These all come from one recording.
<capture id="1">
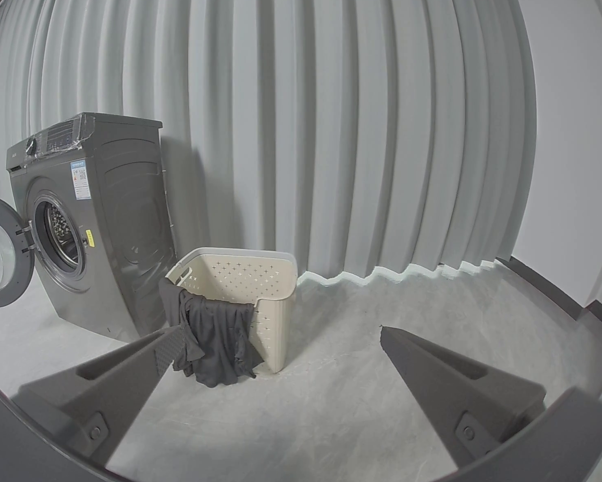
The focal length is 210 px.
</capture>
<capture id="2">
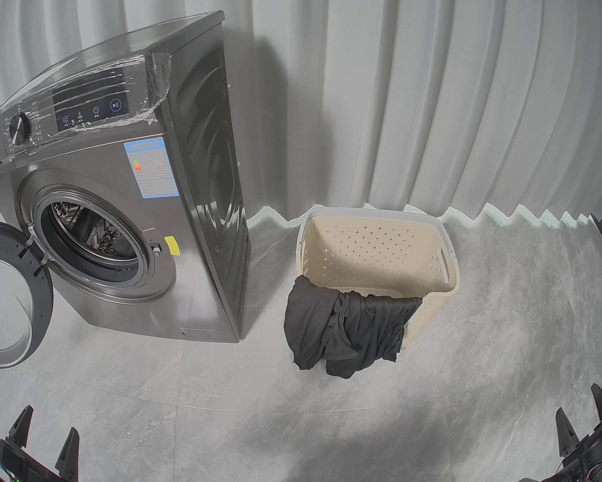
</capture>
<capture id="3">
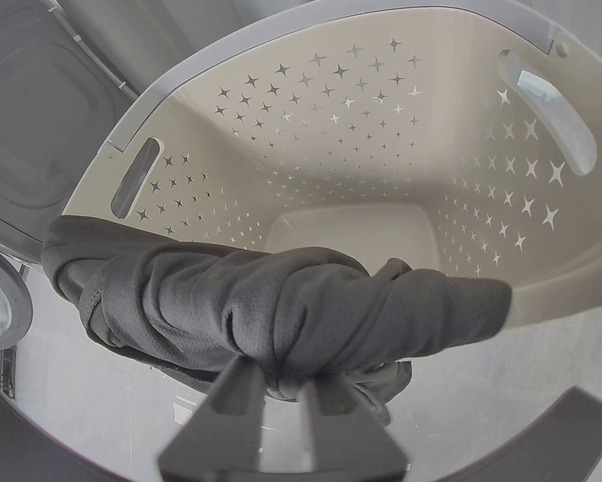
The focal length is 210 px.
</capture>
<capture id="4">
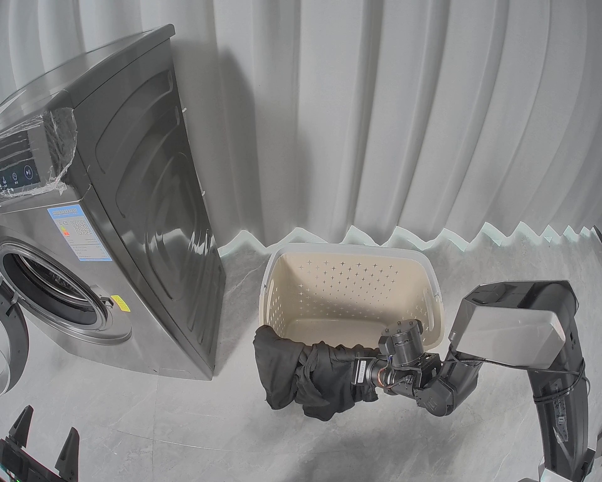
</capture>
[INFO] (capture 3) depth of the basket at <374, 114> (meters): 0.229
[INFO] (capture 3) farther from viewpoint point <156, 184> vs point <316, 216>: point <316, 216>
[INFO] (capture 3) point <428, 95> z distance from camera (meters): 0.188
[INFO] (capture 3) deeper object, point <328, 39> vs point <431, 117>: point <431, 117>
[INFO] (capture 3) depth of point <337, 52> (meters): 0.165
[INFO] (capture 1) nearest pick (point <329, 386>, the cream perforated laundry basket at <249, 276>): point <329, 386>
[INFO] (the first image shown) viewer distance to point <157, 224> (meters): 0.747
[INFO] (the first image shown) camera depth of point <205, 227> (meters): 1.029
